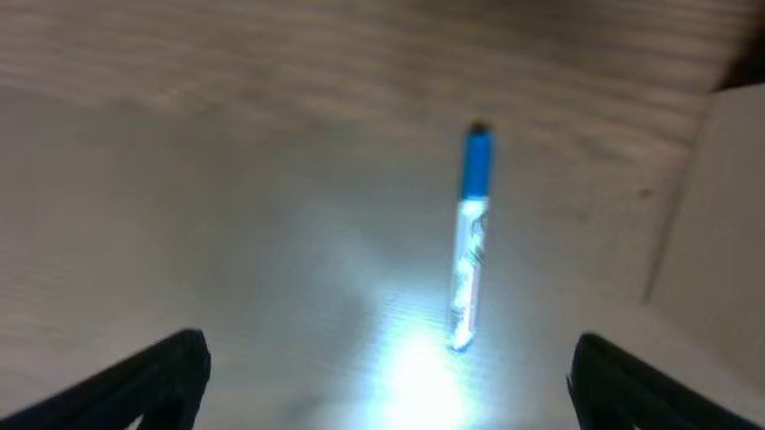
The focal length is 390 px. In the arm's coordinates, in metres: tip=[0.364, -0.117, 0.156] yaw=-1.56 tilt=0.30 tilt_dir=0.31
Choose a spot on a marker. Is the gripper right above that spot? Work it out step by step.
Marker: at (479, 145)
Where the gripper would land: (406, 225)
Offset right in the image ~ 0.043 m
Offset up in the image ~ 0.053 m
Image right, in the arm's axes = (cos(yaw), sin(yaw)) = (cos(-1.56), sin(-1.56)) = (0.011, -1.000)
Image up, in the arm's axes = (-sin(yaw), cos(yaw)) = (1.000, 0.011)
Move = offset right * image right + offset up * image up = 0.043 * (0.011, -1.000) + 0.053 * (1.000, 0.011) = (0.053, -0.042) m
New position = tip + move = (0.364, -0.117) + (0.053, -0.042) = (0.417, -0.159) m
Distance to move = sqrt(0.053**2 + (-0.042)**2) = 0.068 m
Lined up (within 0.02 m)? 0.068 >= 0.02, so no
